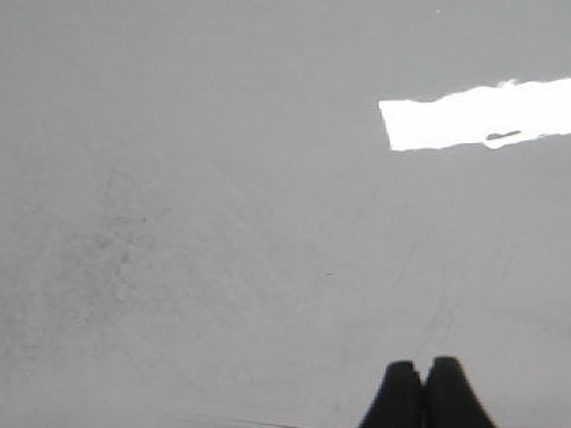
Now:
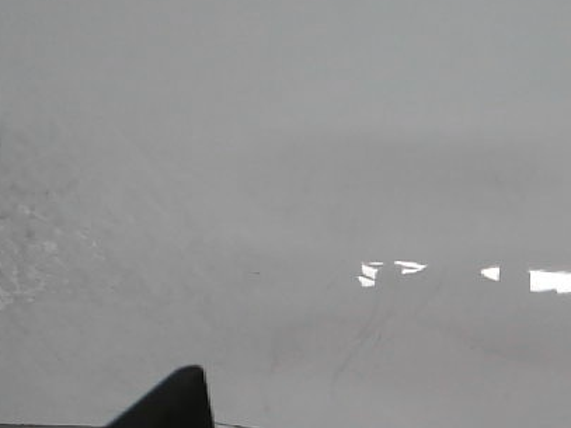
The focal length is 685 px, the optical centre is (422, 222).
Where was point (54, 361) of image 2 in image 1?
[134, 374]
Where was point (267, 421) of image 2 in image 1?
[336, 422]
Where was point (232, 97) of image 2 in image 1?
[309, 124]
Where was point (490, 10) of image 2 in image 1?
[532, 31]
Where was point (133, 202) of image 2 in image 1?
[219, 221]
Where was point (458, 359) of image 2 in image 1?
[531, 344]
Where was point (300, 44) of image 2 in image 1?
[368, 76]
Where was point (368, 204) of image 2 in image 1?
[432, 202]
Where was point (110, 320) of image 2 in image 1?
[190, 330]
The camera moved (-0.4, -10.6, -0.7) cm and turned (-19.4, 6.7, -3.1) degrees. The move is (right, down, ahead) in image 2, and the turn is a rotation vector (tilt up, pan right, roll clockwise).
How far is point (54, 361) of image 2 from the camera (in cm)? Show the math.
In image 1: (134, 374)
Lens distortion: small
Corrected for the turn = (134, 374) rotated by (19.4, -6.7, 3.1) degrees = (37, 122)
Shift in y = 122 − 361 = -239 px
Pixels from centre = 122 − 222 = -100 px
Depth = (focal length × move down − pixels from centre × move ahead) / shift = (685 × (-10.6) − (-100) × (-0.7)) / (-239) = (-7261 − 70) / (-239) = -7331 / (-239) = 30.7 cm
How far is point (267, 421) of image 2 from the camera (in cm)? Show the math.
In image 1: (336, 422)
Lens distortion: small
Corrected for the turn = (336, 422) rotated by (19.4, -6.7, 3.1) degrees = (253, 179)
Shift in y = 179 − 421 = -242 px
Pixels from centre = 179 − 222 = -43 px
Depth = (focal length × move down − pixels from centre × move ahead) / shift = (685 × (-10.6) − (-43) × (-0.7)) / (-242) = (-7261 − 30.1) / (-242) = -7291.1 / (-242) = 30.1 cm
